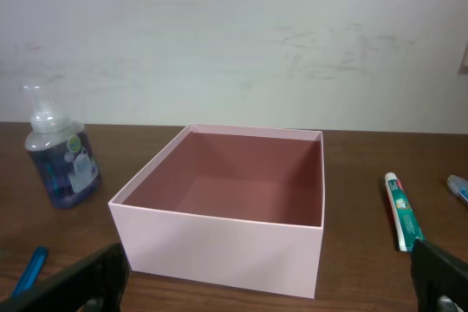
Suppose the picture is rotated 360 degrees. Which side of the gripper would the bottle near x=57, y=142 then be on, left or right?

left

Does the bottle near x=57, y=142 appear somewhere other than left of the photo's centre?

no

